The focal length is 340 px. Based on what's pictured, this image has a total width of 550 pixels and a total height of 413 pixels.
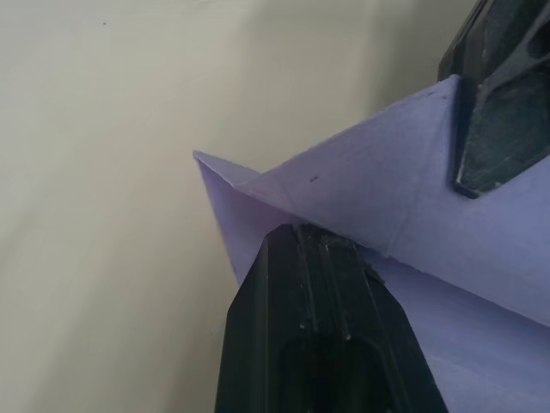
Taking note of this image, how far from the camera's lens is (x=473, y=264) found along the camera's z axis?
7.3cm

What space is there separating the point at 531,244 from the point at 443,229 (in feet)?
0.061

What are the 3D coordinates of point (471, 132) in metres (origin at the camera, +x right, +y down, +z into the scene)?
(0.037, -0.014, 0.063)

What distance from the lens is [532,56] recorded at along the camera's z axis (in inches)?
2.42

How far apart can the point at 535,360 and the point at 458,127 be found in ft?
0.195

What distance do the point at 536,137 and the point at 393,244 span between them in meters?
0.034

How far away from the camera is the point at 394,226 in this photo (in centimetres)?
7.4

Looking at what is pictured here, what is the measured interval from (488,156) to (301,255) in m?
0.041

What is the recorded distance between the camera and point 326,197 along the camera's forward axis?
0.245 ft

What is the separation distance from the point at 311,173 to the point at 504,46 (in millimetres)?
44

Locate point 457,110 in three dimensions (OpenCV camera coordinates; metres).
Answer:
(0.036, -0.019, 0.066)

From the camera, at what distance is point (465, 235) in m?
0.072

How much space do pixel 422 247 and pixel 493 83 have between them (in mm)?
36

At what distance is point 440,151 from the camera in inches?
2.73

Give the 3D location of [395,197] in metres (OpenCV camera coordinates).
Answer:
(0.026, -0.002, 0.072)

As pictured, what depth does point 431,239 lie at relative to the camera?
7.3 cm

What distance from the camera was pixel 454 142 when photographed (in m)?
0.068

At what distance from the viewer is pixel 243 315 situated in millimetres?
62
